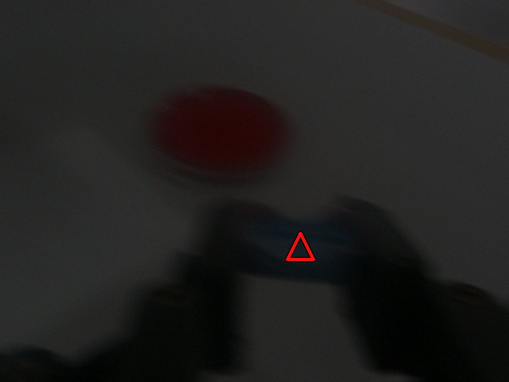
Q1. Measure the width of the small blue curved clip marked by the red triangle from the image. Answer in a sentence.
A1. The small blue curved clip marked by the red triangle has a width of 1.2 cm.

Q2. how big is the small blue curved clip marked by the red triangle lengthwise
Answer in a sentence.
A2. End to end, the small blue curved clip marked by the red triangle spans about 2.3 cm.

